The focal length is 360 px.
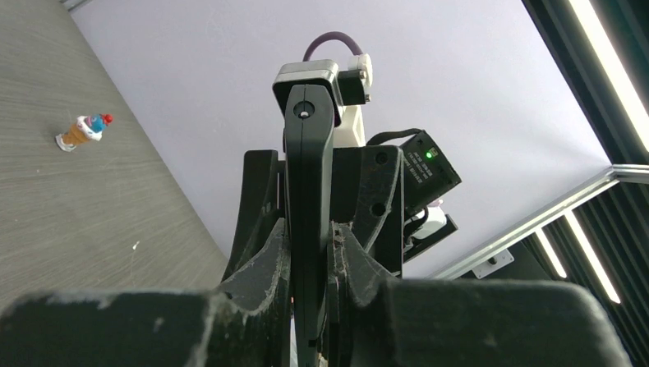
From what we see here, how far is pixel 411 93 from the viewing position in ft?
2.784

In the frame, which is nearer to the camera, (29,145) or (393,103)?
(29,145)

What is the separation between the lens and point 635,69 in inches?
77.22

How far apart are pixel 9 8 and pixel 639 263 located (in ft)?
11.581

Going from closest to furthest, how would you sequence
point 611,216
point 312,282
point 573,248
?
point 312,282
point 611,216
point 573,248

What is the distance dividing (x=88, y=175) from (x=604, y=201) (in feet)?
10.348

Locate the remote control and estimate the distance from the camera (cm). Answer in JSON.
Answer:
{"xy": [306, 175], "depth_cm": 10.1}

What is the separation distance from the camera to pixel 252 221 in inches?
8.42

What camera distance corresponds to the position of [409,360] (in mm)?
32

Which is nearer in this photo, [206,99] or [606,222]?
[206,99]

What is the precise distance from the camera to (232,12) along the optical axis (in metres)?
0.823

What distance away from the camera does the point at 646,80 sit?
194.0 centimetres

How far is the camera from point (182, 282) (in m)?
0.603

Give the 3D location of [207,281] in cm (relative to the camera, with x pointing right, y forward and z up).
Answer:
(-22.9, 69.0, -19.1)

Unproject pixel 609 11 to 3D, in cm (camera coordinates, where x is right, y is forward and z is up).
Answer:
(155.1, 191.8, 93.7)

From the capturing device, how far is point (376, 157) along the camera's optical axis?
0.214m

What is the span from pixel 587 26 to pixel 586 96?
0.404 metres

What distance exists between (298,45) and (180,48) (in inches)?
10.93
